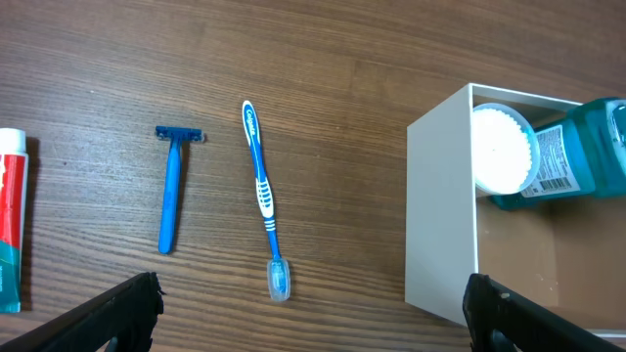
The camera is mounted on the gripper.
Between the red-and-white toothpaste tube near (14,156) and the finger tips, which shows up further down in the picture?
The finger tips are further down in the picture.
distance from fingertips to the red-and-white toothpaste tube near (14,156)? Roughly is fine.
From the fingertips, the distance to the red-and-white toothpaste tube near (14,156) comes to 29 cm.
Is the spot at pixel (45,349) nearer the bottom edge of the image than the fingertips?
Yes.
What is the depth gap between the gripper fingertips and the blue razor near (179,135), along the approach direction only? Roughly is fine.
The remaining forward travel before the fingers are even with the blue razor near (179,135) is 20 cm.
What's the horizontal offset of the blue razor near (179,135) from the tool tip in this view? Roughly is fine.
The TCP must translate sideways to align with the blue razor near (179,135), by 12 cm to the left.
